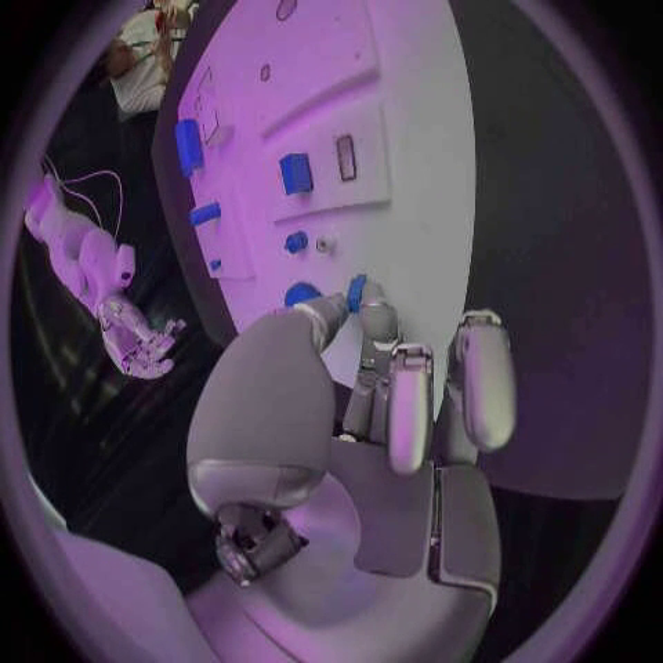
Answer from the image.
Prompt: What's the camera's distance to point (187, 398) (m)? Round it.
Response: Approximately 0.75 m

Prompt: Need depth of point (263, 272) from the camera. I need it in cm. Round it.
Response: Approximately 21 cm

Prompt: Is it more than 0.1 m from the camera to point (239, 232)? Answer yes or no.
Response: Yes

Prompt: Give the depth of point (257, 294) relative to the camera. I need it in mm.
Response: Approximately 239 mm

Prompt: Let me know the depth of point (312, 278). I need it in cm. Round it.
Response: Approximately 17 cm

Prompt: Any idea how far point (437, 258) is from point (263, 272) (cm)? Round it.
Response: Approximately 18 cm

